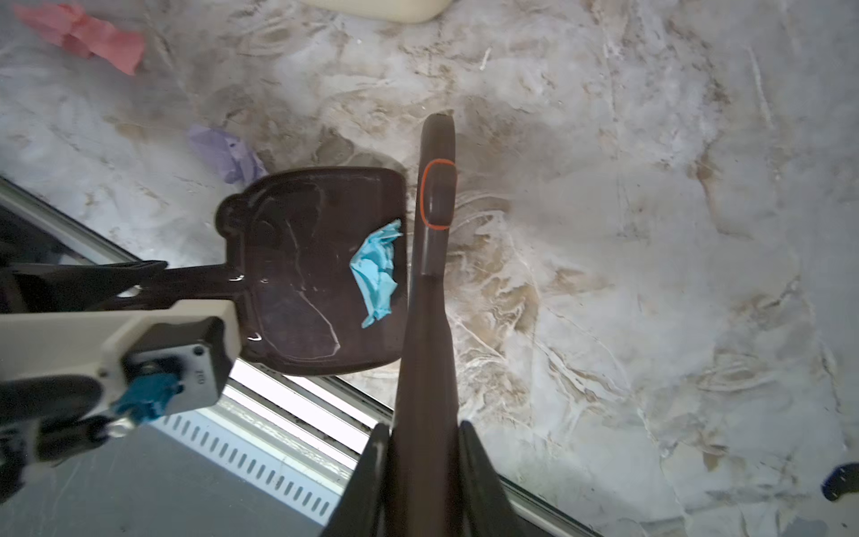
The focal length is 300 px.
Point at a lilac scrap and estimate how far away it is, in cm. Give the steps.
Location: (222, 150)
Edge pixels: (213, 167), (240, 138)
Apparent size = sqrt((240 - 213)**2 + (167 - 138)**2) = 40 px
Physical size ~ 3.7 cm
Distance = focal length * physical size / apparent size = 300 * 3.7 / 40 = 27.8 cm
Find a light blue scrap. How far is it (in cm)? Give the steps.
Location: (371, 263)
Edge pixels: (351, 270), (392, 274)
Apparent size = sqrt((392 - 351)**2 + (274 - 270)**2) = 41 px
Physical size ~ 3.3 cm
Distance = focal length * physical size / apparent size = 300 * 3.3 / 41 = 24.1 cm
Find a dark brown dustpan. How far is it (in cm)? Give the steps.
Location: (296, 224)
Edge pixels: (255, 183), (259, 362)
Apparent size = sqrt((259 - 255)**2 + (362 - 183)**2) = 179 px
Physical size ~ 13.6 cm
Distance = focal length * physical size / apparent size = 300 * 13.6 / 179 = 22.8 cm
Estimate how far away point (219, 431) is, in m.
0.310
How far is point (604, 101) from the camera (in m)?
0.262
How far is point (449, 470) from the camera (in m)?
0.076
